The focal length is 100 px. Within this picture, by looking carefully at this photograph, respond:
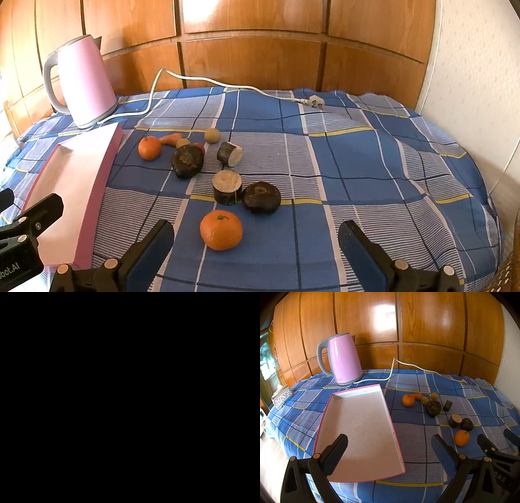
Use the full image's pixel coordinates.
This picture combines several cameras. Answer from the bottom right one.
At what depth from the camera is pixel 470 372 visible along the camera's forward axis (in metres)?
0.454

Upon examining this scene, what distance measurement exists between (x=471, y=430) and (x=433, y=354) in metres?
0.428

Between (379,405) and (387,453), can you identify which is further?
(379,405)

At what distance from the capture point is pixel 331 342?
30.2 cm

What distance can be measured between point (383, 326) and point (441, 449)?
0.558 metres

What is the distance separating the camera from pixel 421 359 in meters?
0.486

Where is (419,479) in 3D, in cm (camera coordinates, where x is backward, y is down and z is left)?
(-14.0, 13.7, -5.5)

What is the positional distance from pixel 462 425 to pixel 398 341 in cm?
48.5

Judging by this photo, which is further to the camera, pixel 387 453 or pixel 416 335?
pixel 416 335

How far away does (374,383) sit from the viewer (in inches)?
16.23

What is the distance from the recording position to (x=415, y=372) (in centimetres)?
47.7

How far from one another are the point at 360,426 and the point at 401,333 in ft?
1.571

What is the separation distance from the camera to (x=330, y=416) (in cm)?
27.3

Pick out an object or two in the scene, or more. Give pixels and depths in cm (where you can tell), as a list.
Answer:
- glossy wood panels (383, 316)
- kettle (344, 358): 36.1 cm

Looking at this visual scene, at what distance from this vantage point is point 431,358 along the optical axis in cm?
47.3

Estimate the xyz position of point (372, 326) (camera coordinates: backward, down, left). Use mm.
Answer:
(-402, -420, 90)

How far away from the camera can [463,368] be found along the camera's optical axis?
17.87 inches

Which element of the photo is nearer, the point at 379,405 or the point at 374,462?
the point at 374,462
